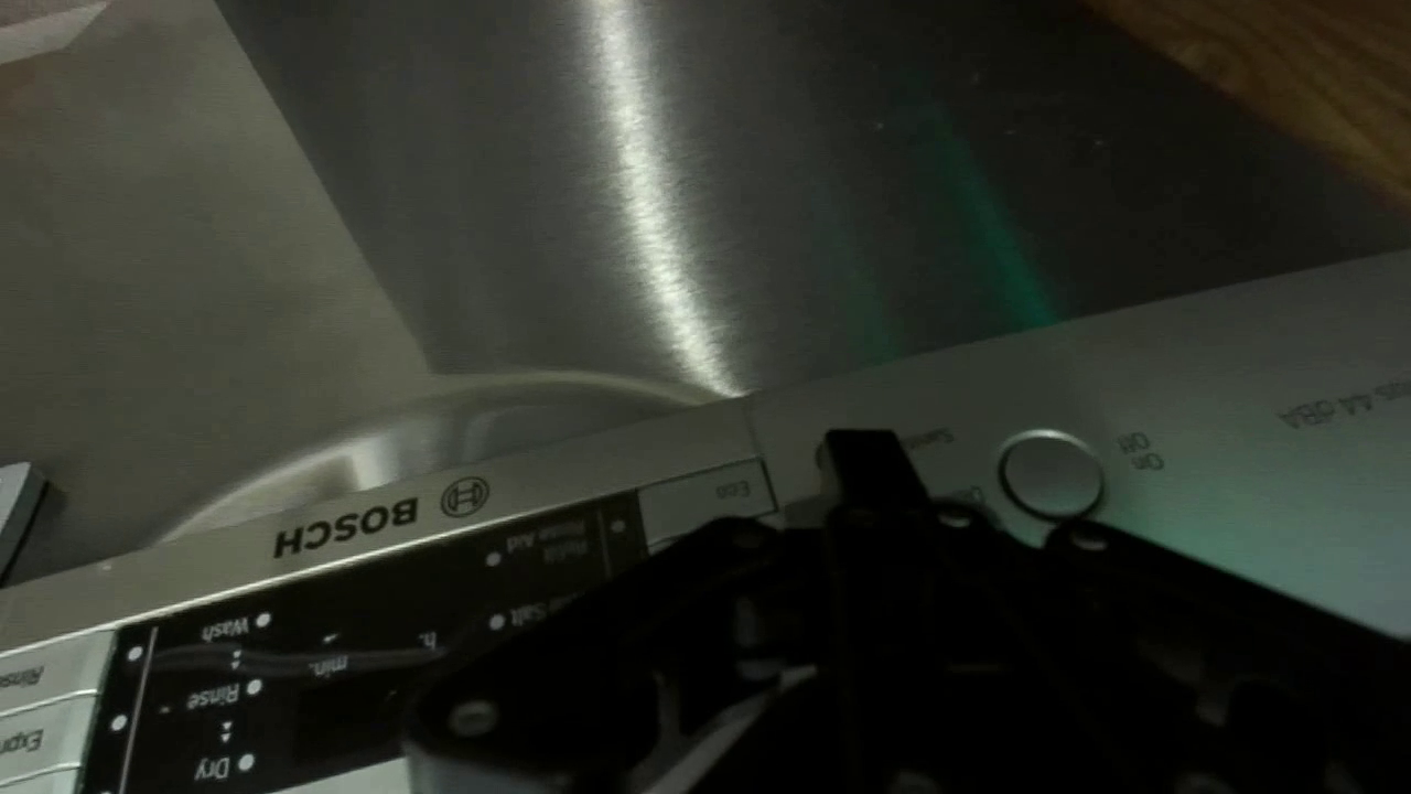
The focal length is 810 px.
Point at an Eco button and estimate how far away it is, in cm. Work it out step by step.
Pixel: (711, 492)
Endpoints: (642, 521), (766, 481)
Span in pixels = √((766 - 642)² + (521 - 481)²) = 130 px
True span ≈ 2.8 cm
Distance = focal length · true span / span in pixels = 810 · 2.8 / 130 = 17.4 cm
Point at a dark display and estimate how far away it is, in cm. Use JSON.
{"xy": [363, 662], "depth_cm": 16.7}
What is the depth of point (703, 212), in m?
0.29
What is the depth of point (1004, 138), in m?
0.29
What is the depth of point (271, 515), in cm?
19.5
